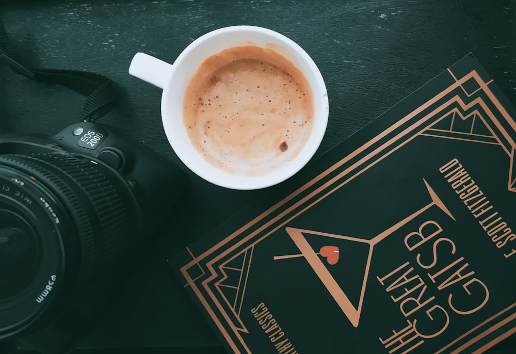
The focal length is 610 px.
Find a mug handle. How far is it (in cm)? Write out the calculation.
Location: (150, 69)
Endpoints: (131, 61), (168, 77)
Size in the image = sqrt((168 - 131)^2 + (77 - 61)^2) = 40 px
Actual size: about 2.1 cm
Distance = focal length * actual size / size in the image = 610 * 2.1 / 40 = 32.0 cm
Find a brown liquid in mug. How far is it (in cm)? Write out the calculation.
Location: (248, 110)
Endpoints: (189, 83), (308, 137)
Size in the image = sqrt((308 - 189)^2 + (137 - 83)^2) = 131 px
Actual size: about 7.0 cm
Distance = focal length * actual size / size in the image = 610 * 7.0 / 131 = 32.6 cm
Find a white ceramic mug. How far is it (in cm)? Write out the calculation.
Location: (188, 69)
Endpoints: (130, 67), (324, 129)
Size in the image = sqrt((324 - 130)^2 + (129 - 67)^2) = 204 px
Actual size: about 10.2 cm
Distance = focal length * actual size / size in the image = 610 * 10.2 / 204 = 30.5 cm
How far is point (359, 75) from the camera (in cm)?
35.2
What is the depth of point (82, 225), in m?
0.266
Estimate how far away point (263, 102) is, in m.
0.323
